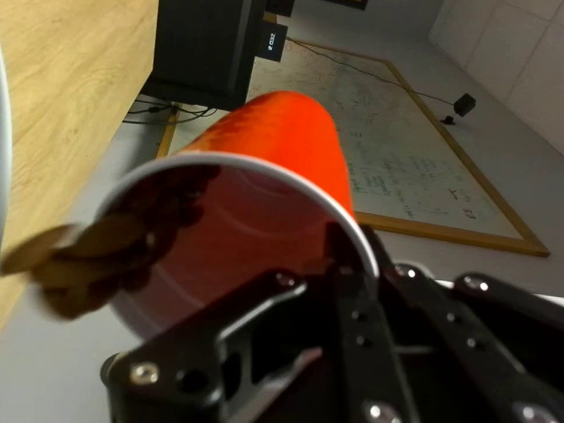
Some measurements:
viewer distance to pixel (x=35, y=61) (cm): 32
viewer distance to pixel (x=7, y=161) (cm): 16
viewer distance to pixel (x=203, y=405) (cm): 9
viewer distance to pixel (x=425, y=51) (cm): 322
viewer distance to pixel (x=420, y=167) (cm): 188
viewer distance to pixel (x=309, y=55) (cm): 277
